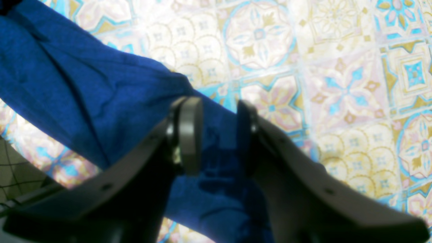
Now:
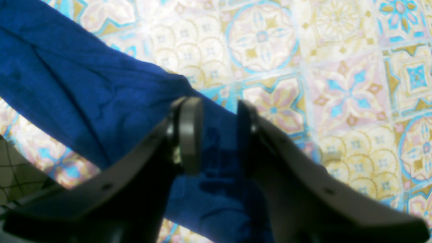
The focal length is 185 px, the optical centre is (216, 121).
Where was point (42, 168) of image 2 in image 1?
[40, 167]
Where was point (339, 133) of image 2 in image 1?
[337, 130]
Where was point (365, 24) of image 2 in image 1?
[362, 21]
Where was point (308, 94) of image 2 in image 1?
[306, 92]
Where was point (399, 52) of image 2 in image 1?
[396, 49]
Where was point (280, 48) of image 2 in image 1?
[277, 46]
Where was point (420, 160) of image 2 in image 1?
[418, 158]
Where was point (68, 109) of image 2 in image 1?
[65, 108]
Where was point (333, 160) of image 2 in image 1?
[332, 158]
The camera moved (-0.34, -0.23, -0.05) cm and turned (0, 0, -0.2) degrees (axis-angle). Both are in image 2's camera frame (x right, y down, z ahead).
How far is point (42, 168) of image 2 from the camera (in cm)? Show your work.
Same point in image 1: (40, 167)
Lens distortion: small
Corrected for the turn = (40, 167) rotated by (0, 0, 0.2) degrees = (40, 166)
Disparity in x = 40 - 42 = -2 px, too small to triangulate
Depth ≈ 23.2 cm
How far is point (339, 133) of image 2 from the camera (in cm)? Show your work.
Same point in image 1: (337, 130)
Lens distortion: small
Corrected for the turn = (337, 130) rotated by (0, 0, 0.2) degrees = (337, 130)
Disparity in y = 130 - 133 = -3 px, too small to triangulate
Depth ≈ 22.4 cm
